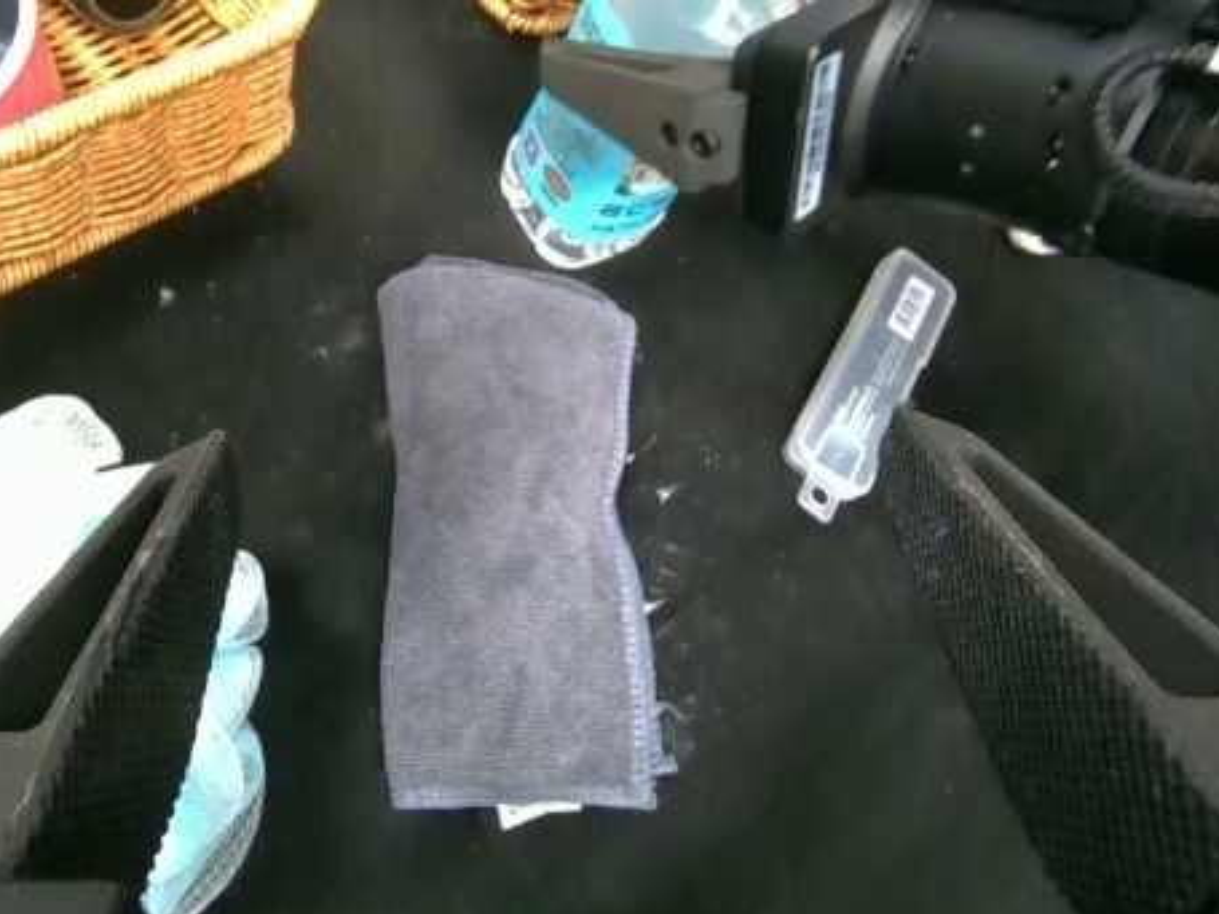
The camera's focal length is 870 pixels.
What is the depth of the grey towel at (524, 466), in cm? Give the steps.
Physical size ≈ 17.2 cm
Edge pixels: (523, 271), (526, 802)
Size in the image = √((526 − 523)² + (802 − 271)²) = 531 px
Depth = focal length × physical size ÷ size in the image = 870 × 17.2 ÷ 531 = 28.2 cm
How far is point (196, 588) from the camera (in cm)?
10.1
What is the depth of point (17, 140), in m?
0.232
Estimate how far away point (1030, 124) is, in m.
0.194
